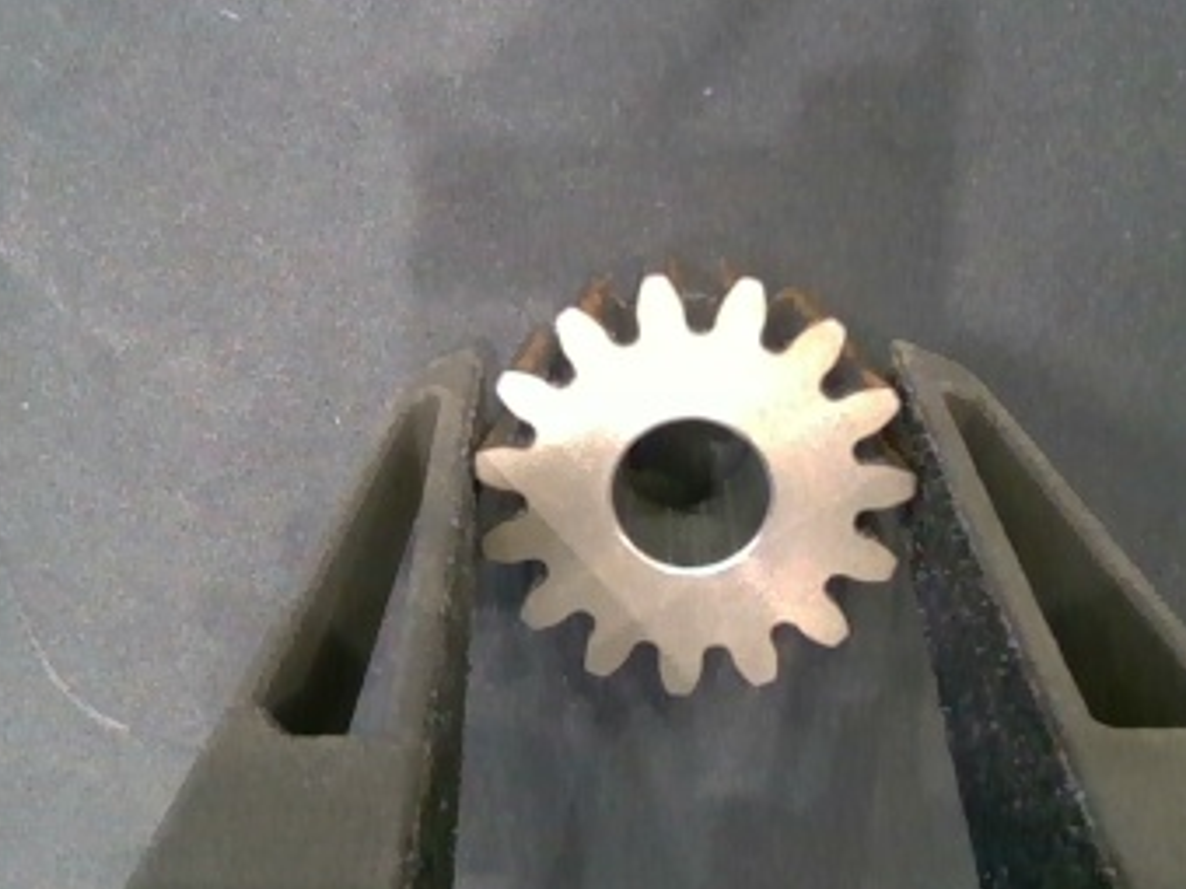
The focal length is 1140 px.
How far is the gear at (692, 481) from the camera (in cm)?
11.4
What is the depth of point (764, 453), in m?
0.111
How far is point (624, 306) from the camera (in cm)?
12.8
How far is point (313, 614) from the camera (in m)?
0.086
